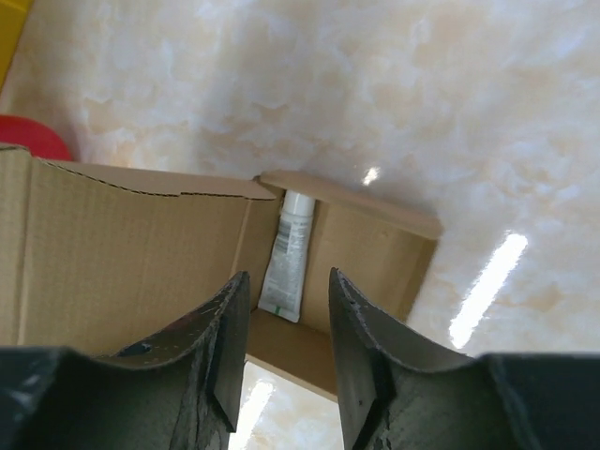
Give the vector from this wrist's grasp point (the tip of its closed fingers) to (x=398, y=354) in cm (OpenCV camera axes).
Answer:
(2.3, 0.5, -7.8)

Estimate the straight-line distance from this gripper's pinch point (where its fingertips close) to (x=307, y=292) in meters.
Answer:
0.123

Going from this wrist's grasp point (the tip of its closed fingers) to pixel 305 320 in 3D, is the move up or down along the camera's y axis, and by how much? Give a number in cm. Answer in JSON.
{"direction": "down", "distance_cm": 4.8}

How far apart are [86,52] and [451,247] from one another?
316 mm

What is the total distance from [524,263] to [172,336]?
221 mm

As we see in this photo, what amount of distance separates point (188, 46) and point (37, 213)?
0.186 metres

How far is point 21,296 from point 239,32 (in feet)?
0.687

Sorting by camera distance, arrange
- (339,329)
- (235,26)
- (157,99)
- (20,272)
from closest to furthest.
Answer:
(339,329) < (20,272) < (235,26) < (157,99)

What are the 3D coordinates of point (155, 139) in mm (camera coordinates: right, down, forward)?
(-114, -70, 287)

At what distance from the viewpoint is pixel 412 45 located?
22.5 centimetres

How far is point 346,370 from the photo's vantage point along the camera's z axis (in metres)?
0.095

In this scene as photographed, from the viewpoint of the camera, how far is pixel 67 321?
156 mm

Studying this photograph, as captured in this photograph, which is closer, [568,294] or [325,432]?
[568,294]

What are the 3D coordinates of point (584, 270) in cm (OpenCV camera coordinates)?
(17.0, 2.5, 21.7)

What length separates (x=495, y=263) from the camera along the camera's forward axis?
231 millimetres

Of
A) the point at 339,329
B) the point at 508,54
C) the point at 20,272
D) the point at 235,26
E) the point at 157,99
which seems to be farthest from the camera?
the point at 157,99

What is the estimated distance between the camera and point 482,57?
215 mm

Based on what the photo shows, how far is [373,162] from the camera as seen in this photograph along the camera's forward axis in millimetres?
243

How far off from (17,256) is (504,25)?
26.8cm

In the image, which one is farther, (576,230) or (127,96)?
(127,96)

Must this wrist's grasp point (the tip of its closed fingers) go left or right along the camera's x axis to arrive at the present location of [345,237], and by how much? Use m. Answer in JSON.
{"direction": "right", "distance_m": 0.035}

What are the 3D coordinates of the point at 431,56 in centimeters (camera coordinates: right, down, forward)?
(8.1, -10.5, 22.3)

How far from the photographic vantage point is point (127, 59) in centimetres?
28.3

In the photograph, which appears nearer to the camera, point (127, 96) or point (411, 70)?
point (411, 70)

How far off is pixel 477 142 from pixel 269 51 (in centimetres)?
14.9

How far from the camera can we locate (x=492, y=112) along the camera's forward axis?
0.716 ft

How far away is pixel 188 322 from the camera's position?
3.67 inches
